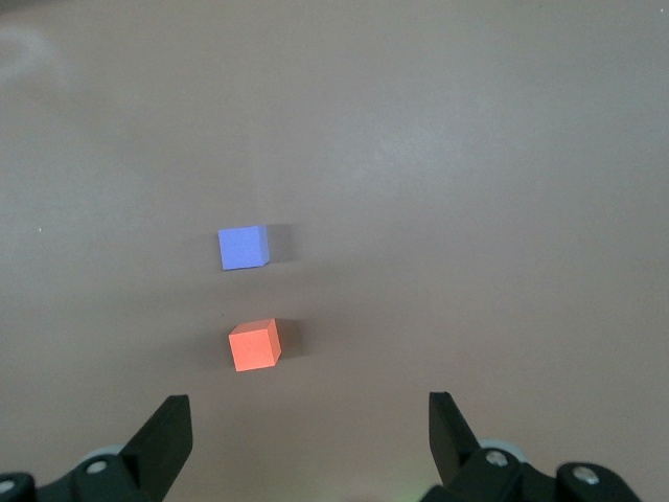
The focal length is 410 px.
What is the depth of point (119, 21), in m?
0.630
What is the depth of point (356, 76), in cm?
62.6
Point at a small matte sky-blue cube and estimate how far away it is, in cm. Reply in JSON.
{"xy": [245, 250], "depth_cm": 60.3}
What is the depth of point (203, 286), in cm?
68.0
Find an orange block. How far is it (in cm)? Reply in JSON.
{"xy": [254, 340], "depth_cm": 62.2}
